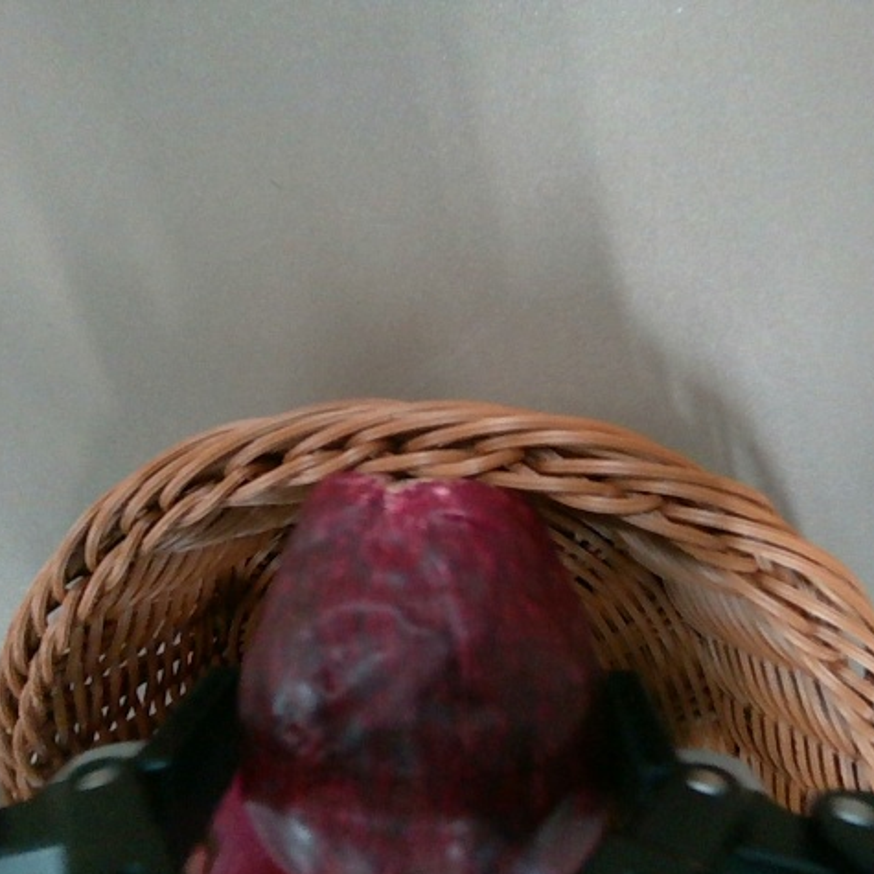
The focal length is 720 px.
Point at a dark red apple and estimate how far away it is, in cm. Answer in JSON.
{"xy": [416, 663], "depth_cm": 12.1}
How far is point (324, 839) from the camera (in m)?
0.124
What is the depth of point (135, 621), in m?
0.169
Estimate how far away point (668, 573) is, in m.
0.181
